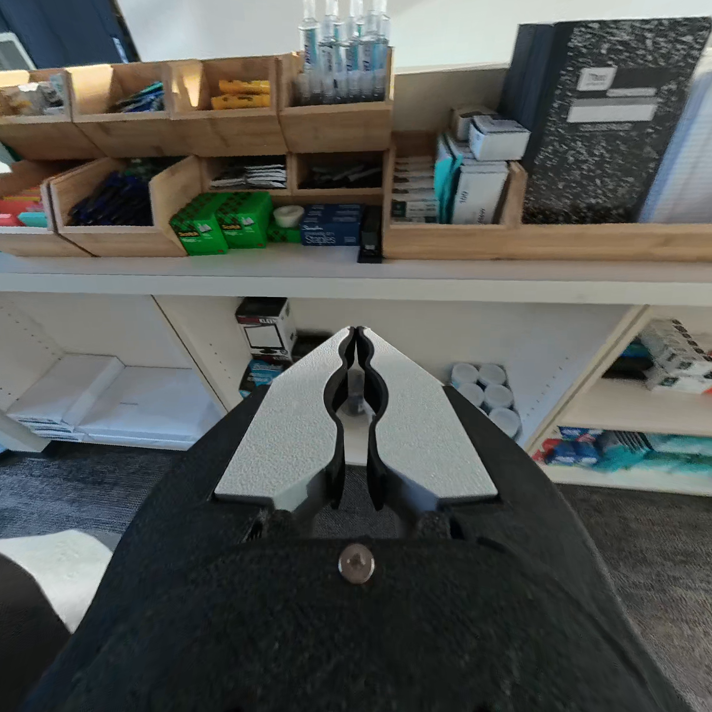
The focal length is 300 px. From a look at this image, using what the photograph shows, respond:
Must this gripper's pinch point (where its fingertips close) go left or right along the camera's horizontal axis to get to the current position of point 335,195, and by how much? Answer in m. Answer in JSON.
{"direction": "left", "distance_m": 0.039}

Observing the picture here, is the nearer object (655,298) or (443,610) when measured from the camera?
(443,610)

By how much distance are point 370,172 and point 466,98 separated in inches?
8.32

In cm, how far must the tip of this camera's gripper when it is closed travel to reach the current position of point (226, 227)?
48.6

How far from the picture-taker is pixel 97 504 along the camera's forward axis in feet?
3.570

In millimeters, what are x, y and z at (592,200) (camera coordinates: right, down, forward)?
(360, -237, 456)

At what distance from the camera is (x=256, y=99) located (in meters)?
0.511

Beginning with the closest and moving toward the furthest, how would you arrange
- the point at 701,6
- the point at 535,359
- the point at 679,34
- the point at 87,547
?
the point at 87,547, the point at 679,34, the point at 535,359, the point at 701,6

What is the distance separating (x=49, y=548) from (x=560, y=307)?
90.5cm

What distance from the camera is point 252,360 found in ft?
3.155

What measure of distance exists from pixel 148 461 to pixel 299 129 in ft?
4.225

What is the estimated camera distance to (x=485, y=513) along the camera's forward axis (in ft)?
0.200

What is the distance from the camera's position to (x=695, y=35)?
35.7 centimetres

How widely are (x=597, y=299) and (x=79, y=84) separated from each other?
92.2 cm

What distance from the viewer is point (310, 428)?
0.079 meters

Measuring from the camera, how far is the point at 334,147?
0.523m

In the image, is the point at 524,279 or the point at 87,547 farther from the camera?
the point at 524,279

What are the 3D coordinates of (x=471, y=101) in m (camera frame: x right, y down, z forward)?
(0.214, -0.473, 0.555)

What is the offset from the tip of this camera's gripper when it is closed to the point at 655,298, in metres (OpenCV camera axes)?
(0.440, -0.070, 0.286)

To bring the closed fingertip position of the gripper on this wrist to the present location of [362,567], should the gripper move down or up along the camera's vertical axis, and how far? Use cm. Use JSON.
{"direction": "down", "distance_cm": 5.1}

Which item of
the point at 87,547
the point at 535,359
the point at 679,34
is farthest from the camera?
the point at 535,359

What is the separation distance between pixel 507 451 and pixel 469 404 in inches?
0.69

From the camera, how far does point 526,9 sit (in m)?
1.384

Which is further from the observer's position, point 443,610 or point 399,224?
point 399,224

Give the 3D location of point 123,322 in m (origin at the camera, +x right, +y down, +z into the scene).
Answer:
(-0.811, -0.118, 1.041)

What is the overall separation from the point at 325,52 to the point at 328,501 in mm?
640

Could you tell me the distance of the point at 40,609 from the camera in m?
0.231
